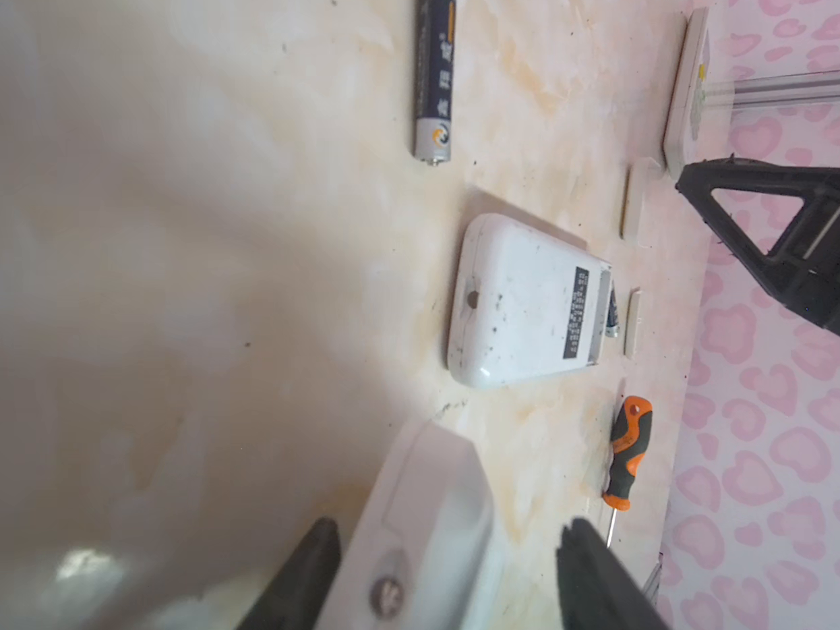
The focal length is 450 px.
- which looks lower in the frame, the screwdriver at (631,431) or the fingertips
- In the frame, the fingertips appear lower than the screwdriver at (631,431).
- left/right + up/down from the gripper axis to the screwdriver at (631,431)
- Aligning the claw with the screwdriver at (631,431) in the gripper frame takes 13.9 cm to the right and 15.3 cm down.
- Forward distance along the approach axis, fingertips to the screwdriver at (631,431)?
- Only counting the approach direction, the screwdriver at (631,431) is forward of the fingertip plane by 19.3 cm.
